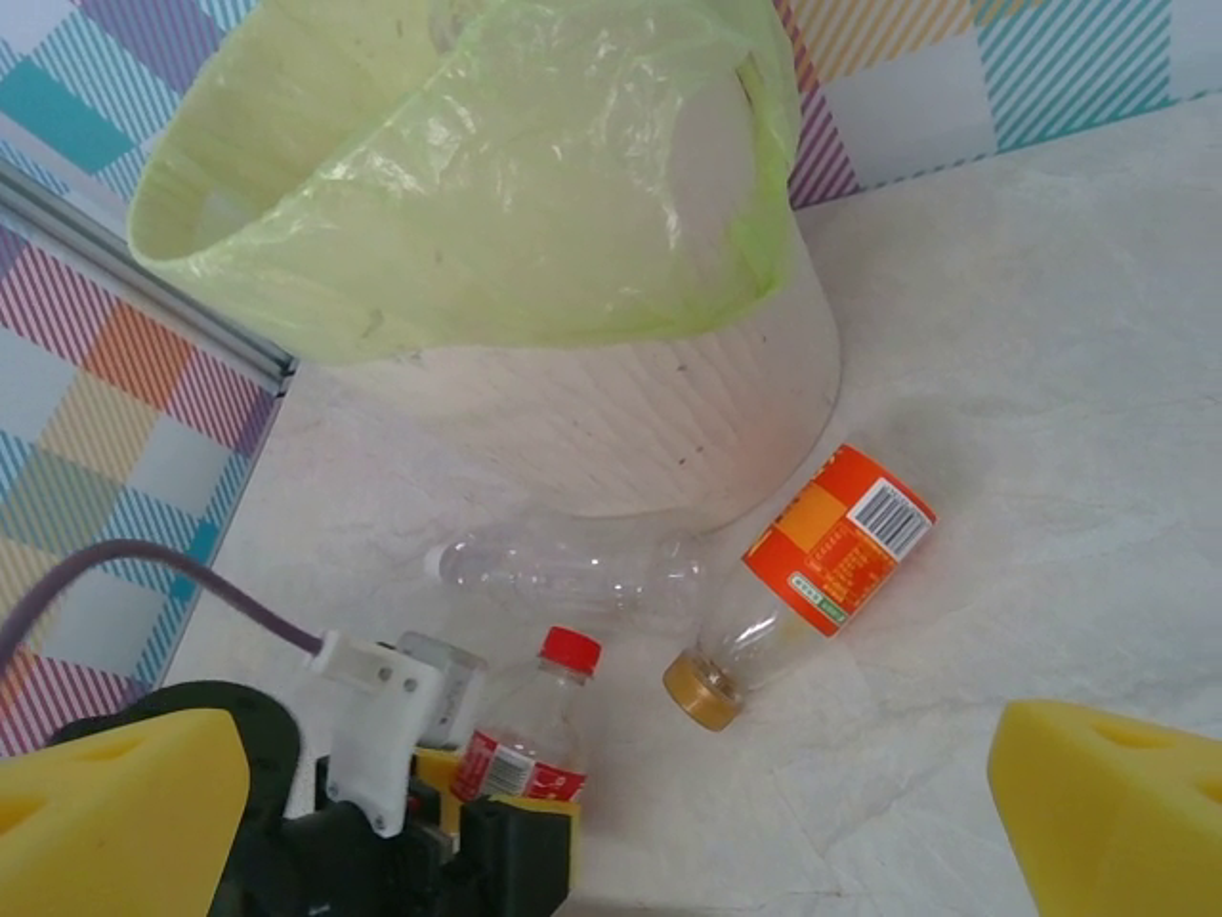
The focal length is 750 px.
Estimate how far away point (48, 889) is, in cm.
6.3
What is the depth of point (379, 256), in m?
0.238
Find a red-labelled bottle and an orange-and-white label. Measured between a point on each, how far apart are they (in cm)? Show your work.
Red-labelled bottle: pixel (527, 749), depth ≈ 36.3 cm
Orange-and-white label: pixel (854, 520), depth ≈ 33.8 cm
Difference in the image plane ≈ 18.8 cm
Depth difference = 36.3 - 33.8 = 2.5 cm
Total distance = √(difference in the image plane² + depth difference²) = √(18.8² + 2.5²) = 19.0 cm
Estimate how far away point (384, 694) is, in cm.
30.7
